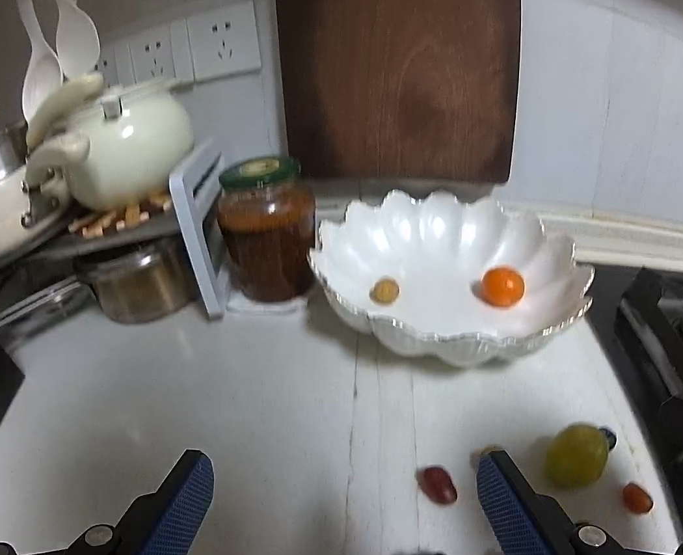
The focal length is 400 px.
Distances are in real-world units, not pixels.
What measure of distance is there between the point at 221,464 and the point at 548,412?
271mm

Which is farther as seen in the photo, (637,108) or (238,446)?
(637,108)

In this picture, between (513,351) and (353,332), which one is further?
(353,332)

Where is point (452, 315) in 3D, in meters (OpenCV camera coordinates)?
(0.111, 0.037, 0.390)

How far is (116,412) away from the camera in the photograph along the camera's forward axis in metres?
0.320

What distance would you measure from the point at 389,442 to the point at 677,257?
23.31 inches

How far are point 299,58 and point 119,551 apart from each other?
461 millimetres

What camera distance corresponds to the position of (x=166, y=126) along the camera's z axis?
0.373 m

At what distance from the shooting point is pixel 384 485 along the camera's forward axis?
250 mm

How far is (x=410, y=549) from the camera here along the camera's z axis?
0.208 metres

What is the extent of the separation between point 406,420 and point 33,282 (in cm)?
52.4

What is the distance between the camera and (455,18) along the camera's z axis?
1.192 feet

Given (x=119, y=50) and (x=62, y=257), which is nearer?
(x=62, y=257)

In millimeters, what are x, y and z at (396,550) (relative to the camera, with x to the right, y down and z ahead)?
(35, 170, 208)

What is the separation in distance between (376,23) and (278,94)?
0.147 m

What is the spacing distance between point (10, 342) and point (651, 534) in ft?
2.505

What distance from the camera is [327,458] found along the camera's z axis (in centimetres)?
27.3

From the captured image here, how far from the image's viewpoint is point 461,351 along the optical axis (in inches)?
11.26

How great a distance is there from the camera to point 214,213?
1.357 ft

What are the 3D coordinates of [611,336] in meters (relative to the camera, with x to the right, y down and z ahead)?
(0.288, 0.051, 0.354)

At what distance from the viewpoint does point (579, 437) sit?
221 millimetres

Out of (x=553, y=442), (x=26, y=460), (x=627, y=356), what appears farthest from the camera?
(x=627, y=356)

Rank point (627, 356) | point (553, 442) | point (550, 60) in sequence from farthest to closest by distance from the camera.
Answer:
point (550, 60) > point (627, 356) > point (553, 442)
